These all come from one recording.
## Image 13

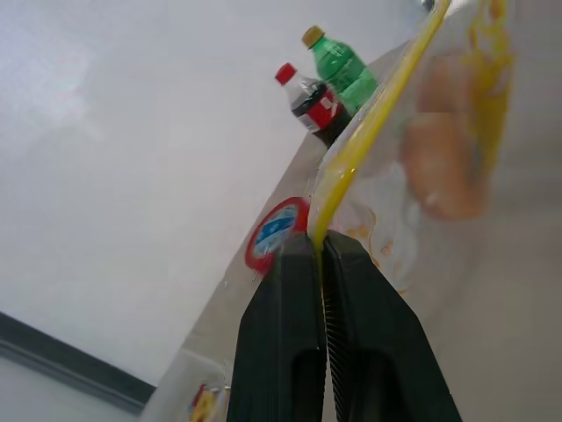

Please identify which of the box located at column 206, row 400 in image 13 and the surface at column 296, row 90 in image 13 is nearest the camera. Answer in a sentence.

In the depth comparison of the box located at column 206, row 400 in image 13 and the surface at column 296, row 90 in image 13, the closer one is the box located at column 206, row 400 in image 13.

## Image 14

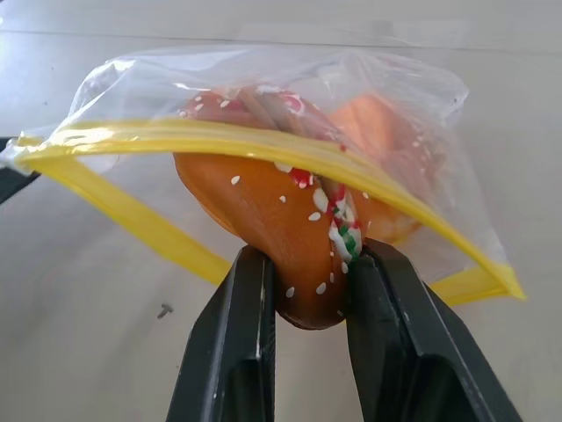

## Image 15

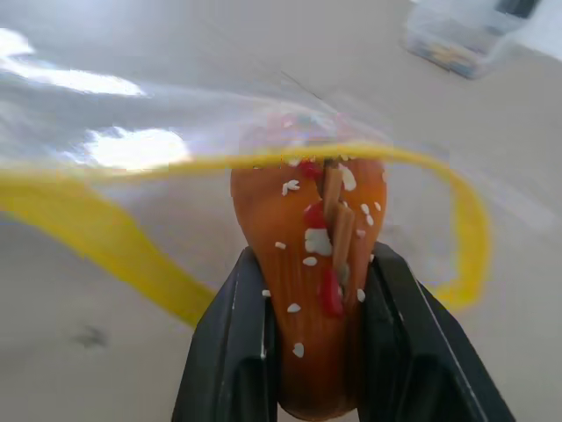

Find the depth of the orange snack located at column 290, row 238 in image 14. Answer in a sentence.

The camera's distance to the orange snack located at column 290, row 238 in image 14 comes out to 7.4 centimetres.

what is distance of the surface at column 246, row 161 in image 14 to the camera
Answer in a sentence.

The camera sees the surface at column 246, row 161 in image 14 at a depth of 7.5 centimetres.

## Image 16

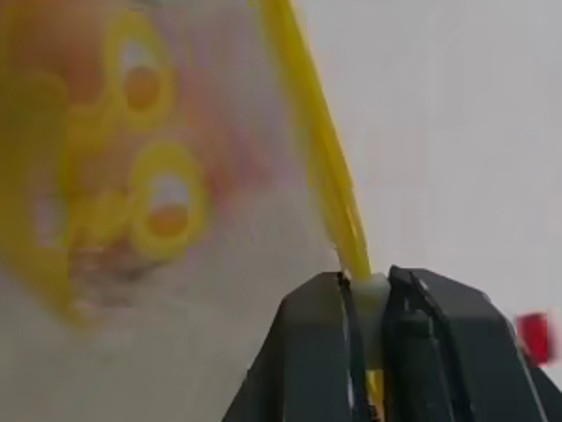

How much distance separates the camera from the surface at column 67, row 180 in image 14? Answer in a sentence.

The range from the camera to the surface at column 67, row 180 in image 14 is 9.6 centimetres.

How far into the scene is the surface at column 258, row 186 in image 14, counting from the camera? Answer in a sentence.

The camera's distance to the surface at column 258, row 186 in image 14 comes out to 7.4 centimetres.

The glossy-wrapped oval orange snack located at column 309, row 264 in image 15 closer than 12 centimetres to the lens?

yep

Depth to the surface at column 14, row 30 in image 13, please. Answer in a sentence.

From where the picture was taken, the surface at column 14, row 30 in image 13 is about 61.1 centimetres away.

